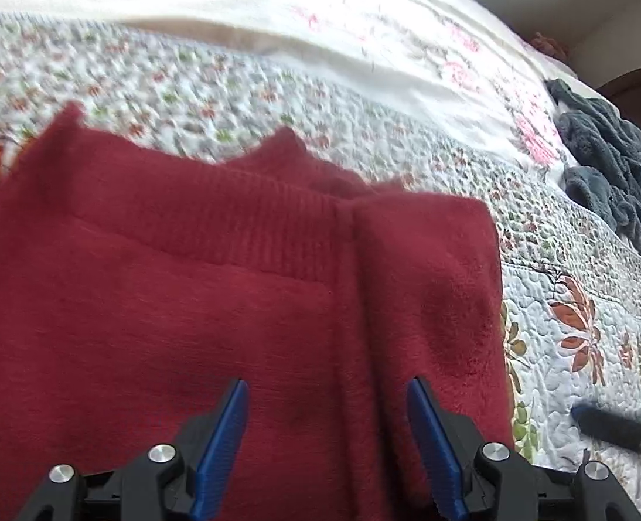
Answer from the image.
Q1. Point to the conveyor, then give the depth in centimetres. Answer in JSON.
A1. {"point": null, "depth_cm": null}

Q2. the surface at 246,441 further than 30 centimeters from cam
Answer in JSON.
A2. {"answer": false}

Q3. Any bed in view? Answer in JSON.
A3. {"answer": true}

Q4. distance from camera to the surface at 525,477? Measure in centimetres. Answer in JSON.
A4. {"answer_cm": 5.9}

